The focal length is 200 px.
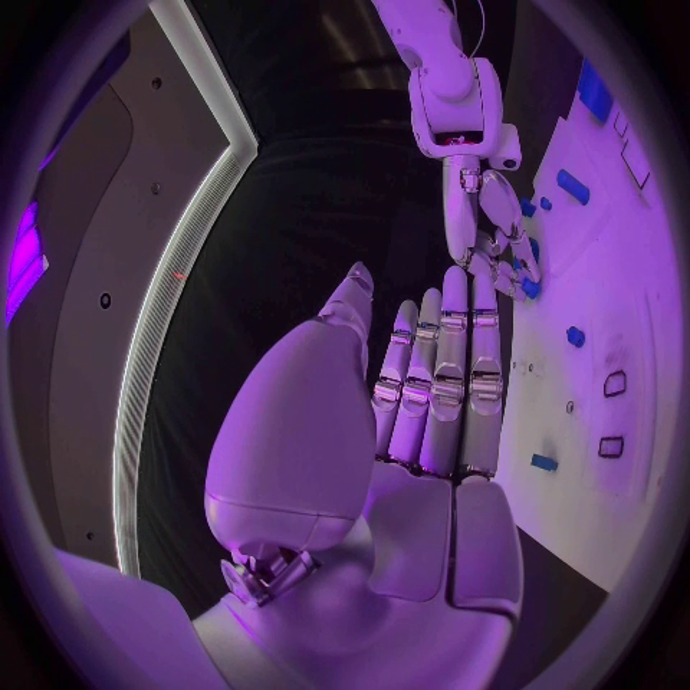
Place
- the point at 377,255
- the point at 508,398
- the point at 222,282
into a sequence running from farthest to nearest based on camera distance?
the point at 222,282 → the point at 377,255 → the point at 508,398

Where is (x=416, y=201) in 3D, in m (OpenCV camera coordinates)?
(0.285, -0.486, 0.710)

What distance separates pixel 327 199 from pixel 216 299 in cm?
68.2

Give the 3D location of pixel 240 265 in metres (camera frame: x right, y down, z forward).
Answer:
(-0.539, -0.325, 0.863)

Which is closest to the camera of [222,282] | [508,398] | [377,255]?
[508,398]

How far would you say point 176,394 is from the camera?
0.80m

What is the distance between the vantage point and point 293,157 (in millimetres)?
997

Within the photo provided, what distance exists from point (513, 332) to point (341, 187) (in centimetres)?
87.7

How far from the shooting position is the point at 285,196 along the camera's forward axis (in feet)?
2.98

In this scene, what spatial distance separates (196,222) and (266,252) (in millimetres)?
682

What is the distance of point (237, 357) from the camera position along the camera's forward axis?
742 millimetres

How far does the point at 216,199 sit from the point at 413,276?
133.9 centimetres

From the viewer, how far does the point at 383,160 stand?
0.81 meters

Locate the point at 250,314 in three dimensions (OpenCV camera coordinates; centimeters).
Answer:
(-41.8, -11.0, 77.4)

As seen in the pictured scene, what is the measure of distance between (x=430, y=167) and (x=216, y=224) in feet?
4.31

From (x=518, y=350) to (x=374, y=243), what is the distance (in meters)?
0.60

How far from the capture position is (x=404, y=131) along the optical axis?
829 millimetres

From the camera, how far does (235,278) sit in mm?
853

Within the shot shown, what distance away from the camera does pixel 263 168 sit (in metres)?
1.06

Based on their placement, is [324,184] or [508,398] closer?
[508,398]

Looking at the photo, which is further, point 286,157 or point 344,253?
point 286,157

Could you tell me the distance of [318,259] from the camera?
29.57 inches

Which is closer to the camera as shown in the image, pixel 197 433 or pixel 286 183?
pixel 197 433
